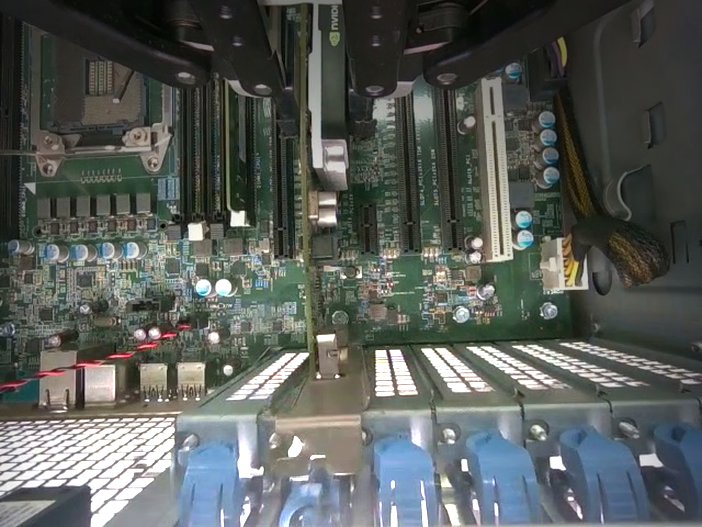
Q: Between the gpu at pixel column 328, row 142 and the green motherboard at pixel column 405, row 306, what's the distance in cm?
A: 10.1
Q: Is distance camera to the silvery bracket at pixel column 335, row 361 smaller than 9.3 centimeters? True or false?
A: false
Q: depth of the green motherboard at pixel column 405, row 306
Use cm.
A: 20.9
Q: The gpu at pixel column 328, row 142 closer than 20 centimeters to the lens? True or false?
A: true
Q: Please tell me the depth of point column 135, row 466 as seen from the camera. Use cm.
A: 12.4
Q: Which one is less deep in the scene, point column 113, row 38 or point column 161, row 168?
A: point column 113, row 38
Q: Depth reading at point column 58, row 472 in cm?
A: 12.2
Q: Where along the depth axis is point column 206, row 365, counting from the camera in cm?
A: 20.5
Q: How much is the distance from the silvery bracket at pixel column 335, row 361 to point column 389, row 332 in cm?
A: 7.6
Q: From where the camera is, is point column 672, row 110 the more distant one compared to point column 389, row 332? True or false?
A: false
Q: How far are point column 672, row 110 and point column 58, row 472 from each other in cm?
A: 22.1
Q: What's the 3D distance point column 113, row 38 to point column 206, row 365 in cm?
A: 15.5
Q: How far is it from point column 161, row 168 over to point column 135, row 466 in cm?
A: 14.7
